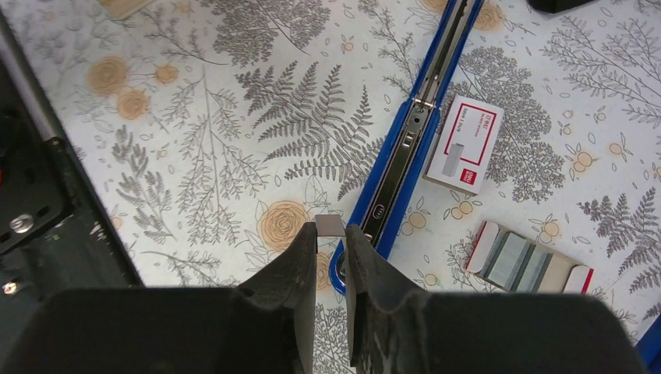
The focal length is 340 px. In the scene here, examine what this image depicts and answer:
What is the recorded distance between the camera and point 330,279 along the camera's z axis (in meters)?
0.244

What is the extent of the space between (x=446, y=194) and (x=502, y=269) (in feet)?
0.209

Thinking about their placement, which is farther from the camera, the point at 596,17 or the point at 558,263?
the point at 596,17

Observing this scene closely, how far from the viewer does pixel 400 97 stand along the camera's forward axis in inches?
10.63

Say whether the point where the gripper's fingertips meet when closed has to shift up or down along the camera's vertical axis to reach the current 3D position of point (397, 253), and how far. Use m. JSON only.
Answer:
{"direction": "down", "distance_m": 0.027}

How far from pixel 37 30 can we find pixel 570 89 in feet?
1.558

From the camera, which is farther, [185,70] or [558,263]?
[185,70]

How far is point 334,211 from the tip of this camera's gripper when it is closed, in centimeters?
10.5

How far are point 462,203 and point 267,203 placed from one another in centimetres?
14.6

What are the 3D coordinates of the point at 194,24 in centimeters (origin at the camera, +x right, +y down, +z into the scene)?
(-12.6, -15.0, 30.2)

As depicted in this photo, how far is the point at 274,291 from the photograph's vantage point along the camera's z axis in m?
0.077

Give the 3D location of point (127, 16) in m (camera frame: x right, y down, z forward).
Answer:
(-0.192, -0.162, 0.311)

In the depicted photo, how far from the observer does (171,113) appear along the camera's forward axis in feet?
0.933

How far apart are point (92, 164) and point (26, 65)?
0.411 feet

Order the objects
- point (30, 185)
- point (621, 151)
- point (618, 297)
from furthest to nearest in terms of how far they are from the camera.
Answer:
point (30, 185)
point (621, 151)
point (618, 297)

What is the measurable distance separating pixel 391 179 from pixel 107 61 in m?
0.277

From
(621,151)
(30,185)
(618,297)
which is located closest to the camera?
(618,297)

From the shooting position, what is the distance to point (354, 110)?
271 mm

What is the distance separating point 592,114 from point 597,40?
0.213 ft

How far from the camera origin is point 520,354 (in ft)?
0.099

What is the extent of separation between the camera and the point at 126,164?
0.278 meters

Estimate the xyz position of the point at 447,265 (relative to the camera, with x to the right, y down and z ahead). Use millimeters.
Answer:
(80, 53, 239)

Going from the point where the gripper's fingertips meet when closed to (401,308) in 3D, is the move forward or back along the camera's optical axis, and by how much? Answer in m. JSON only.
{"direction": "back", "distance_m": 0.108}

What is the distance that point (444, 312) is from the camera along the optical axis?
0.033 m

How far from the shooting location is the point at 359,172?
259 mm

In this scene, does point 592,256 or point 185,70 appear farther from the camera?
point 185,70

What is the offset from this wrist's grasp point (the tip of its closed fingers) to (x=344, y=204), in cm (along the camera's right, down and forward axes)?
(0.9, -0.8, 10.5)
